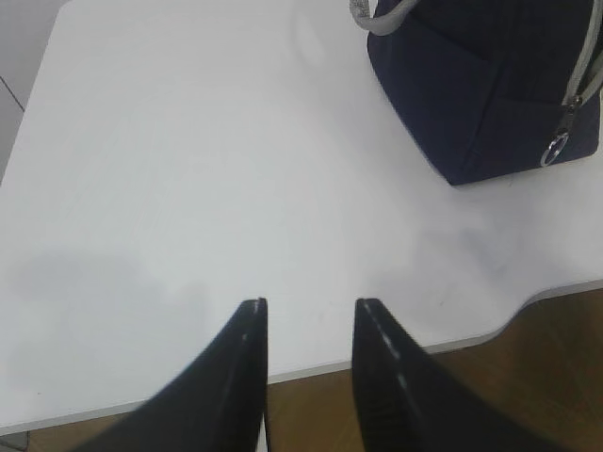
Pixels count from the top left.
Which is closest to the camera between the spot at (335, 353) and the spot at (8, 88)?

The spot at (335, 353)

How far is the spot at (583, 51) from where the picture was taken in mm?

295 millimeters

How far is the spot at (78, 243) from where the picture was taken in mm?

392 millimeters

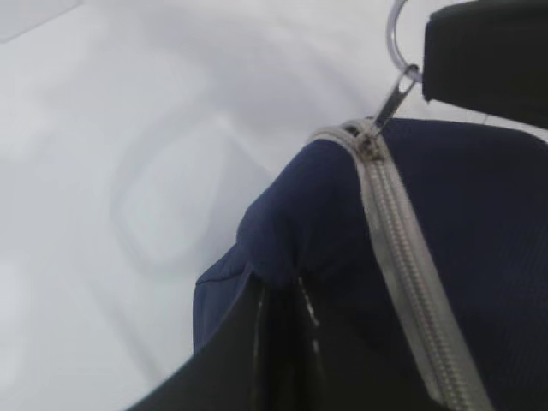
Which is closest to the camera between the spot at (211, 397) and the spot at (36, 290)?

The spot at (211, 397)

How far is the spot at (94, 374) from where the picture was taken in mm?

254 millimeters

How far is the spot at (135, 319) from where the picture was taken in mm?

267 millimeters

